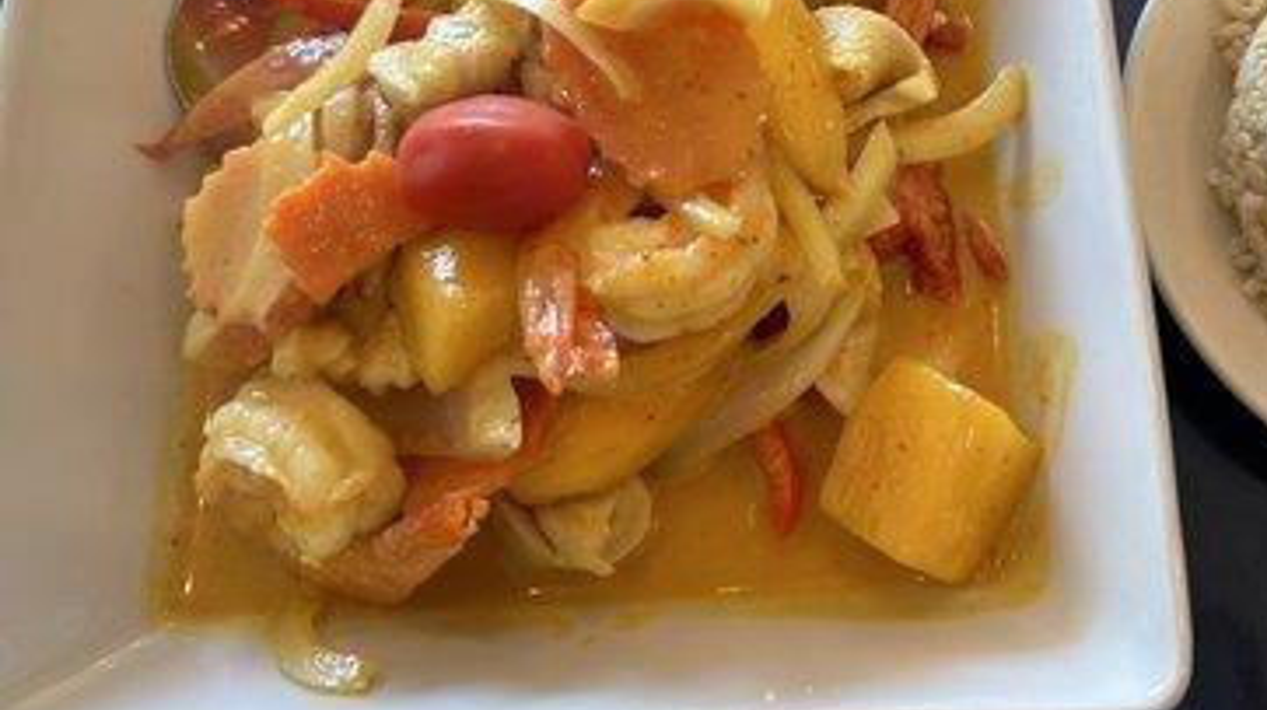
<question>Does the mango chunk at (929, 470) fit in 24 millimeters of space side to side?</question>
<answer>No.</answer>
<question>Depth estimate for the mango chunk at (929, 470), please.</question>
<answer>493 millimeters.</answer>
